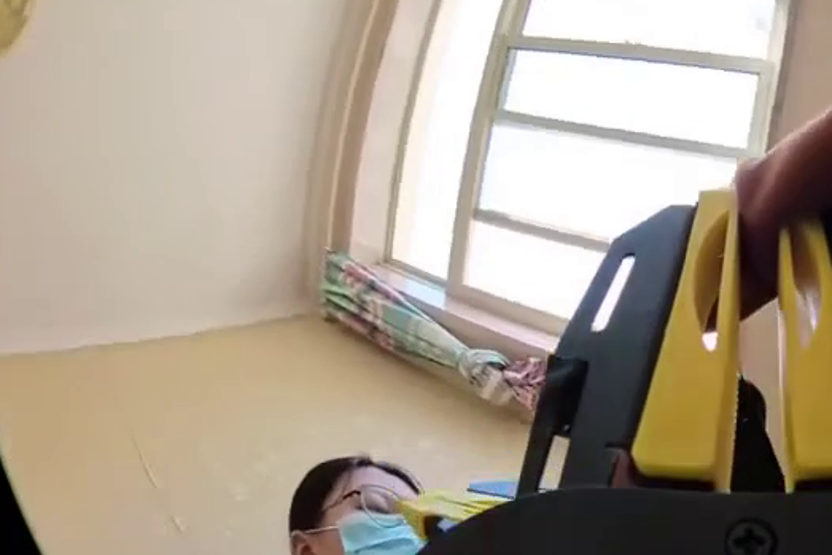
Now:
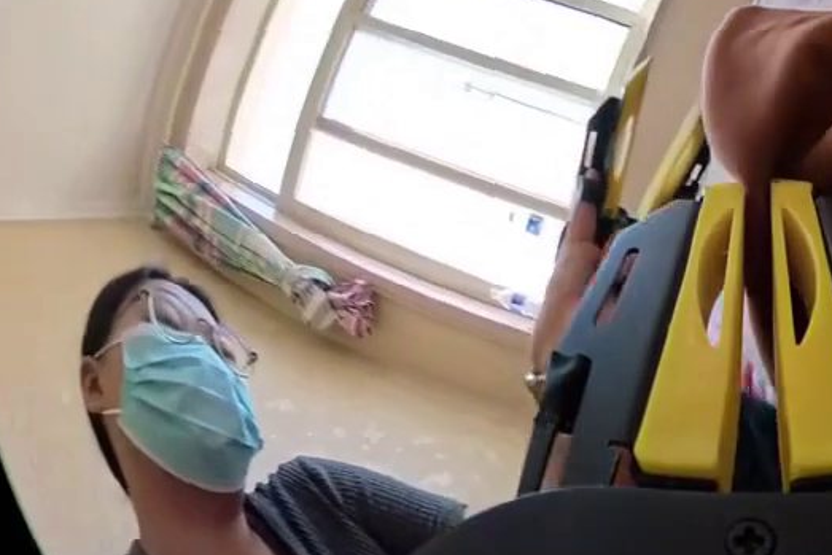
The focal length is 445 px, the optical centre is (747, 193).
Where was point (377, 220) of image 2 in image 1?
[545, 297]
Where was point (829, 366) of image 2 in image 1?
moved
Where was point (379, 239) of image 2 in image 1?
[548, 315]
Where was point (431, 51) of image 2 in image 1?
[570, 133]
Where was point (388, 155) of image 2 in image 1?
[547, 236]
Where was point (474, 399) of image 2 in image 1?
hidden
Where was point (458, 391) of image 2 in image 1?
hidden
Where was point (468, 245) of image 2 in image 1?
hidden
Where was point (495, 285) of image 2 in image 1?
hidden
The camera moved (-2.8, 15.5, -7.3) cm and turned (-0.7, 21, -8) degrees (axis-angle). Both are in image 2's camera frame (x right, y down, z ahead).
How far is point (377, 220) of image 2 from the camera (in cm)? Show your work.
Match in image 1: (545, 297)
Lens distortion: too large to triangulate
Estimated depth ~ 144.8 cm
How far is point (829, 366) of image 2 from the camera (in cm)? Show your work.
Match in image 1: it moved, so can't triangulate
Estimated depth ~ 7.2 cm
